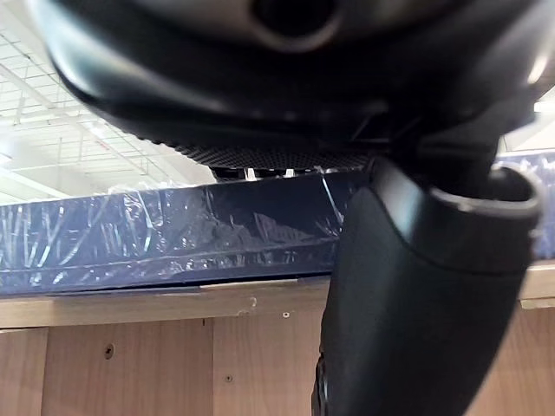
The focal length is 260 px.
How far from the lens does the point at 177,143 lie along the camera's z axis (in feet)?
0.202

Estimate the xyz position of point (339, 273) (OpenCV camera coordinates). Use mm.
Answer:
(13, 13, 66)

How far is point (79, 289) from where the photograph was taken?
11.4 centimetres

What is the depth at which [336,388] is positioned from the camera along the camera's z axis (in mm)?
66

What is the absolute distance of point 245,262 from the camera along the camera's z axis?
101 millimetres

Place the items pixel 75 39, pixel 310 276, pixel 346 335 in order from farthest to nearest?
pixel 310 276
pixel 346 335
pixel 75 39

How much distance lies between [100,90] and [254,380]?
40.0 centimetres

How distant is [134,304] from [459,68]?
13.5 centimetres

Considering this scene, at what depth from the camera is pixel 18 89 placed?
29.2cm

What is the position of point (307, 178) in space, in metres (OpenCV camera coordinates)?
(0.008, -0.018, 0.104)

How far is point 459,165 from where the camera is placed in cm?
4.9

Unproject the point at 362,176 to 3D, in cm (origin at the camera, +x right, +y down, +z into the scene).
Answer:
(2.7, -1.7, 9.5)

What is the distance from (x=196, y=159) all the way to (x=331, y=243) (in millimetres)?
56

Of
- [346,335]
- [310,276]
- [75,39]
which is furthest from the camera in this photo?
[310,276]

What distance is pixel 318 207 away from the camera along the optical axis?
9.7 centimetres

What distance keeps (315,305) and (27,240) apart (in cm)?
13.7

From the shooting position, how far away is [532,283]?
12.1 cm

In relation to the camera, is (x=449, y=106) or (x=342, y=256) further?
(x=342, y=256)

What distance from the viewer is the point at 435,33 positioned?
44 millimetres

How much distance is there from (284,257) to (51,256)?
0.103 m

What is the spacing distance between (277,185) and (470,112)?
6.9cm

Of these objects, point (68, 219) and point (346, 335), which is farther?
point (68, 219)

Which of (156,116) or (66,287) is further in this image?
(66,287)
